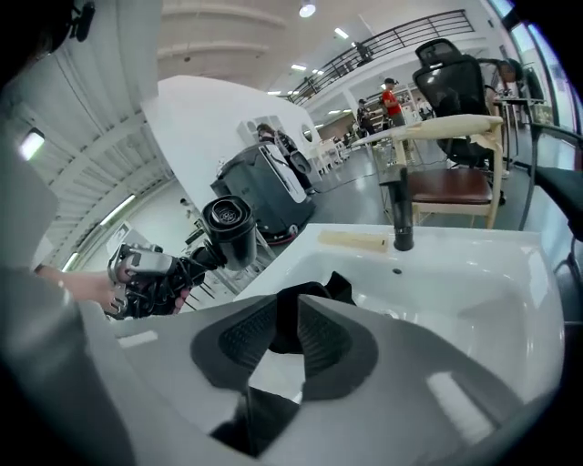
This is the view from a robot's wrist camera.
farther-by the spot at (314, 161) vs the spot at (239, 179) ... 1.77 metres
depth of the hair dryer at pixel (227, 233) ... 0.16 metres
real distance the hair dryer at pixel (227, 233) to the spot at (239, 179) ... 1.36 metres
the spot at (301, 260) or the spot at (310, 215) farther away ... the spot at (310, 215)
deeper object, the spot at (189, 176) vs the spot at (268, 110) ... the spot at (268, 110)
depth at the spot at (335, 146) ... 3.59 metres
